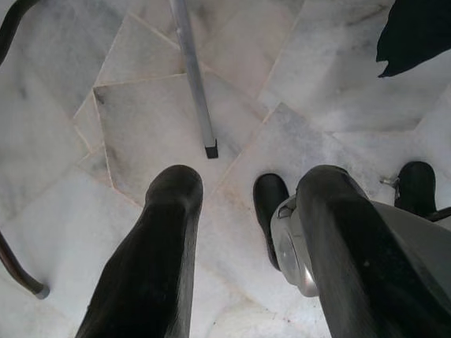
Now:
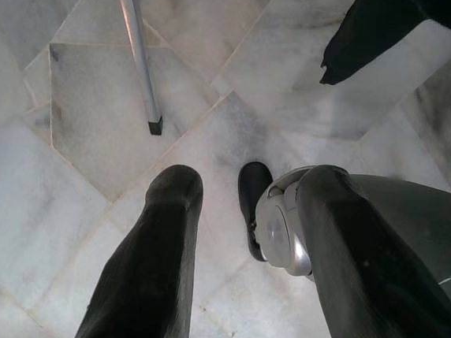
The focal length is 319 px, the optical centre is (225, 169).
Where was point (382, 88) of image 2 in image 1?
[430, 72]
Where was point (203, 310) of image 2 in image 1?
[288, 321]
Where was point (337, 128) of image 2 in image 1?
[391, 121]
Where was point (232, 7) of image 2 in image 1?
[265, 19]
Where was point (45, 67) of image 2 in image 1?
[92, 111]
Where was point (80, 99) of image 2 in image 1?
[132, 137]
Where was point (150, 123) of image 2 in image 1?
[206, 148]
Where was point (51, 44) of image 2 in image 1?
[95, 88]
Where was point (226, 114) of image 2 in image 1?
[278, 126]
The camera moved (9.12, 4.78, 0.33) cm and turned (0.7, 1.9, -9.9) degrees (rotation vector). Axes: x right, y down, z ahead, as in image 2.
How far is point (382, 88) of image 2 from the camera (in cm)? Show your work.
In image 1: (430, 72)
Lens distortion: small
With the camera's turn undone = (430, 72) rotated by (-0.7, -1.9, 9.9) degrees = (428, 113)
Parallax in x = 428 − 382 = 46 px
Pixels from centre = 428 − 225 = 203 px
Depth = (focal length × move right − pixels from centre × move ahead) / parallax = (319 × 9.12 − 203 × 0.33) / 46 = (2909.28 − 66.99) / 46 = 2842.29 / 46 = 61.8 cm
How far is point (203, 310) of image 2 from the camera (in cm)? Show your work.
In image 1: (288, 321)
Lens distortion: small
With the camera's turn undone = (288, 321) rotated by (-0.7, -1.9, 9.9) degrees = (250, 333)
Parallax in x = 250 − 203 = 47 px
Pixels from centre = 250 − 225 = 25 px
Depth = (focal length × move right − pixels from centre × move ahead) / parallax = (319 × 9.12 − 25 × 0.33) / 47 = (2909.28 − 8.25) / 47 = 2901.03 / 47 = 61.7 cm
